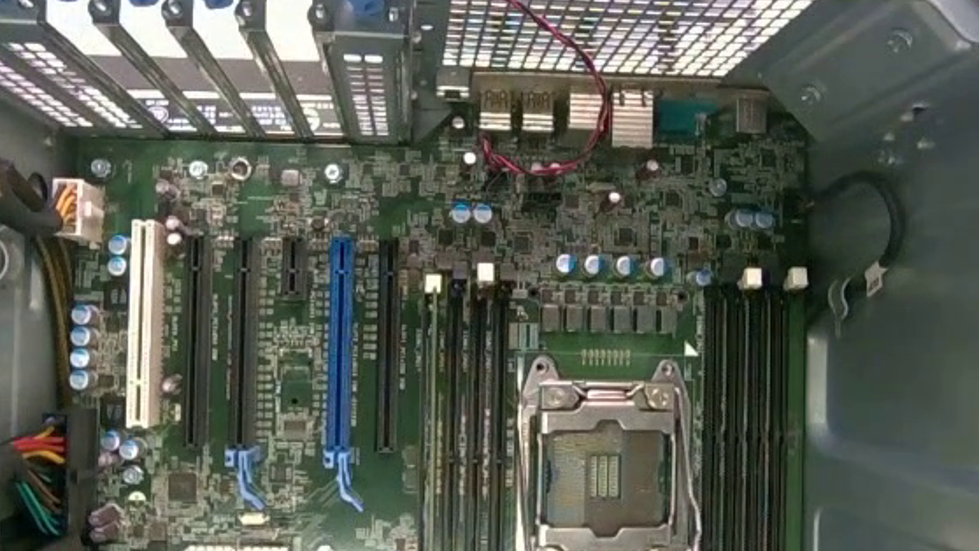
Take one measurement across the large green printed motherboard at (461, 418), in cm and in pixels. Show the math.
Physical span ≈ 30.6 cm
Edge pixels: (104, 425), (803, 413)
Apparent span = √((803 - 104)² + (425 - 413)²) = 699 px
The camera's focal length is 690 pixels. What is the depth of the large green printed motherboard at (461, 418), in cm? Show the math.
Depth = focal length × physical span / apparent span = 690 × 30.6 / 699 = 30.2 cm
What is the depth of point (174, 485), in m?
0.296
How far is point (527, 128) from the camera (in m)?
0.289
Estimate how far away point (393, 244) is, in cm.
29.2
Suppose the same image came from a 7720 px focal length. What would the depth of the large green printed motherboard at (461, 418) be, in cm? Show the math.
Depth = focal length × physical span / apparent span = 7720 × 30.6 / 699 = 338.0 cm
